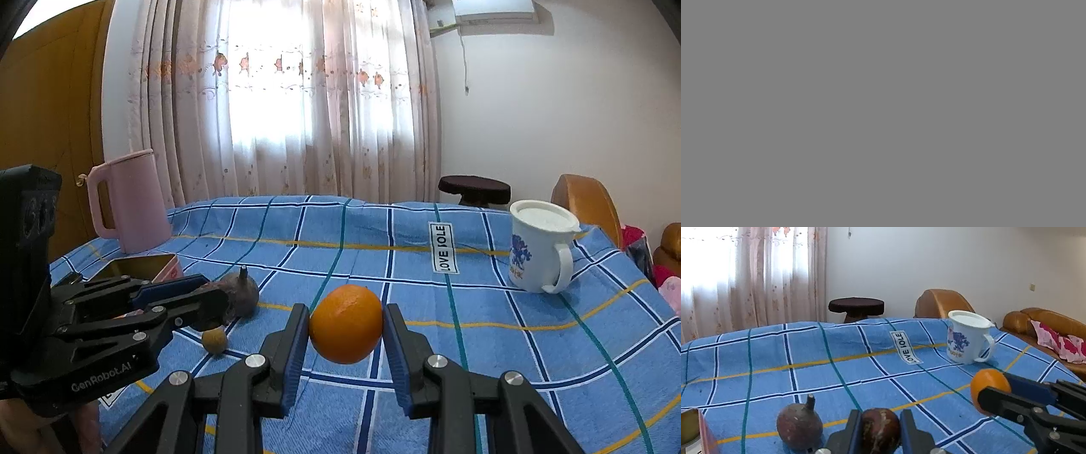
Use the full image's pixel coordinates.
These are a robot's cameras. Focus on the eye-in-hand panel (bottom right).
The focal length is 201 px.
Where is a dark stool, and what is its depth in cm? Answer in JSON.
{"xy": [857, 307], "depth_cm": 197.1}
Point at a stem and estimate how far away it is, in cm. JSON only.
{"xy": [811, 403], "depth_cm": 18.7}
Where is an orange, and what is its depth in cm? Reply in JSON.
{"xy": [989, 385], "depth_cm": 14.0}
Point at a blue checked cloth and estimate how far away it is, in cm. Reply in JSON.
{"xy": [771, 363], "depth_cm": 32.9}
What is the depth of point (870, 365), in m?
0.37
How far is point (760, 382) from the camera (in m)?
0.29
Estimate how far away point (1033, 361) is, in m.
0.34
